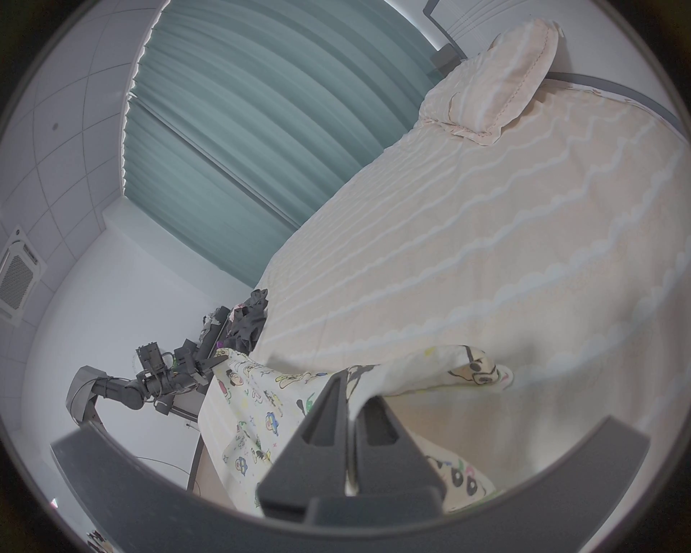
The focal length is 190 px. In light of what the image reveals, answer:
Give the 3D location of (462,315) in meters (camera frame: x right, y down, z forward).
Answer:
(0.120, 0.040, 0.169)

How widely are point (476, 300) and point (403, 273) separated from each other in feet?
0.396

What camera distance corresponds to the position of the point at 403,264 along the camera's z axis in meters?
0.287

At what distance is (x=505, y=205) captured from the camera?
186mm

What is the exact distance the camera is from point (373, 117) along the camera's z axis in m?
0.979

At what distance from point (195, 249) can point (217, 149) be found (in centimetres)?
157.7

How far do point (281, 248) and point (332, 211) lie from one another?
2.477 ft

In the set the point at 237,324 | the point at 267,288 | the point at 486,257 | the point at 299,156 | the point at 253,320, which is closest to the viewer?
the point at 486,257

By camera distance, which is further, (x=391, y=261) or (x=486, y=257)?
(x=391, y=261)

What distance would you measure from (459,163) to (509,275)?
0.288 m

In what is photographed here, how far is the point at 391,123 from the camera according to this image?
99.1 centimetres

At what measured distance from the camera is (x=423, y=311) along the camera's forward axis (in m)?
0.209

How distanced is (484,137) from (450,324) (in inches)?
15.74

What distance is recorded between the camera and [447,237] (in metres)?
0.242

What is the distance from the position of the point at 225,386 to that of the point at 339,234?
0.530 m

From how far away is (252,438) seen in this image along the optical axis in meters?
0.287

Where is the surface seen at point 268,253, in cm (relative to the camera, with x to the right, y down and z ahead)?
(-87.4, -26.0, 202.9)

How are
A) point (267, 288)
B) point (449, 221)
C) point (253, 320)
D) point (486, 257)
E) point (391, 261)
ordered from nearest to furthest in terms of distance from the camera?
point (486, 257)
point (449, 221)
point (391, 261)
point (253, 320)
point (267, 288)

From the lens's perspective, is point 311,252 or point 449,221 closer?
point 449,221

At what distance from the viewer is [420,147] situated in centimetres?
52.1

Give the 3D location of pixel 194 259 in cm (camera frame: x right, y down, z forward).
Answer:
(-217.7, -24.7, 224.1)

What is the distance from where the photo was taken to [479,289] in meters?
0.168

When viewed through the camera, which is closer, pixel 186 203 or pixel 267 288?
pixel 267 288
